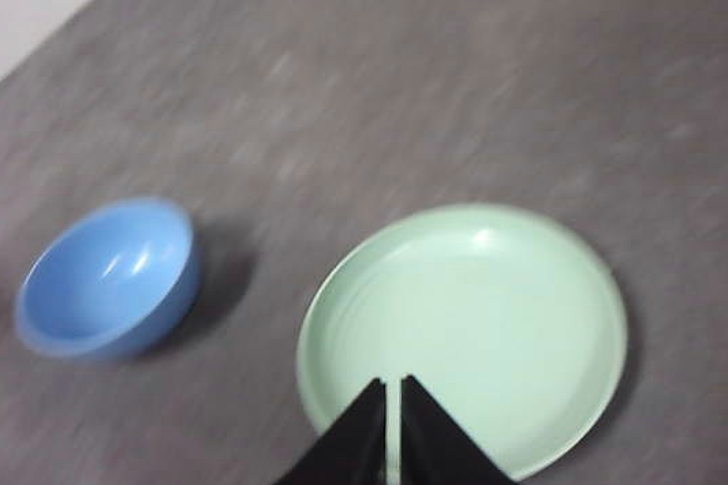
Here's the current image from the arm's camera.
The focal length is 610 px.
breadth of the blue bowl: 0.136 metres
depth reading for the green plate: 0.398 metres
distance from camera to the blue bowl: 0.510 metres
